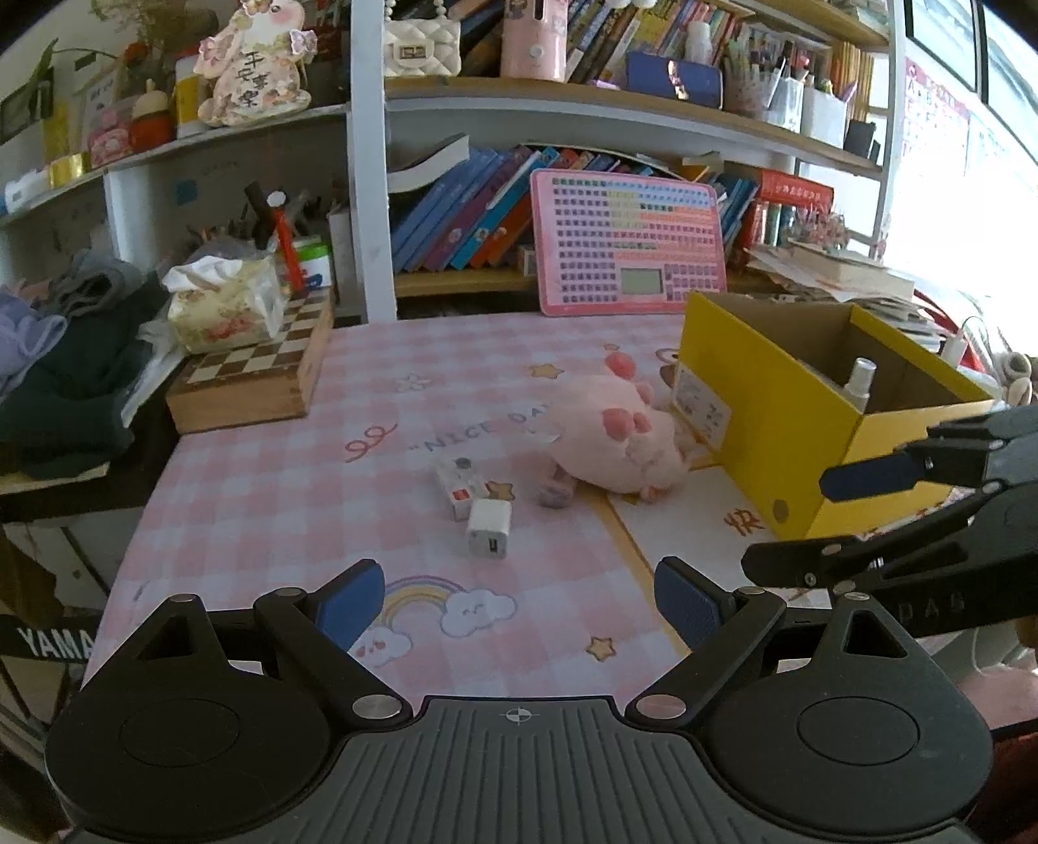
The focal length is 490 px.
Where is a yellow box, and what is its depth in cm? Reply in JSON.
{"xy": [776, 426], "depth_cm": 31.2}
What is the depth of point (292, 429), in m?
0.416
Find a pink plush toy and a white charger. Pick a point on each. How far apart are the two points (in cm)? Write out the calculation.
Pink plush toy: pixel (614, 441), depth ≈ 29.5 cm
White charger: pixel (492, 517), depth ≈ 29.8 cm
Difference in the image plane ≈ 8.9 cm
Depth difference = 29.8 − 29.5 = 0.3 cm
Distance = √(difference in the image plane² + depth difference²) = √(8.9² + 0.3²) = 8.9 cm
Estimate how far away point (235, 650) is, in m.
0.080
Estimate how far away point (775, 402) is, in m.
0.312
